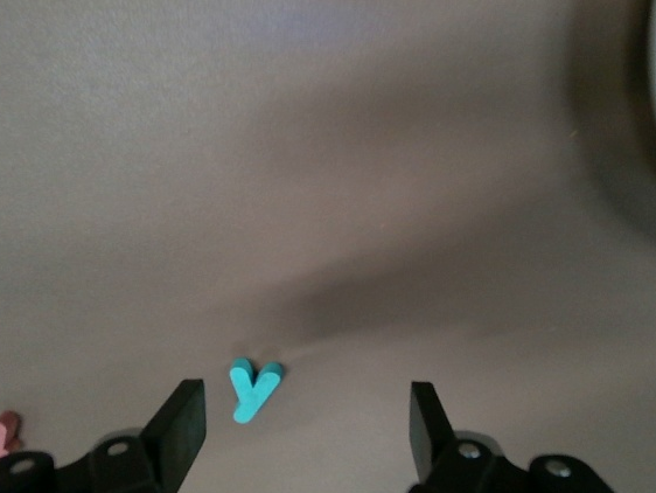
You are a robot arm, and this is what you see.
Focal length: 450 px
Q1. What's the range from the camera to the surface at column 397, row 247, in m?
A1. That's 0.196m.

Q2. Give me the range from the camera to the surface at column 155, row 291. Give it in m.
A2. Estimated at 0.206m.

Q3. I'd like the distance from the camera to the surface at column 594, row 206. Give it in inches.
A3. Its depth is about 7.3in.

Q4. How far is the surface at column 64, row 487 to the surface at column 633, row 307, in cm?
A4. Estimated: 22.5cm.

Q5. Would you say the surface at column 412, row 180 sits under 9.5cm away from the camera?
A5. no

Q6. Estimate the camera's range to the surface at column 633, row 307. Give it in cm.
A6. I'd estimate 20.3cm.

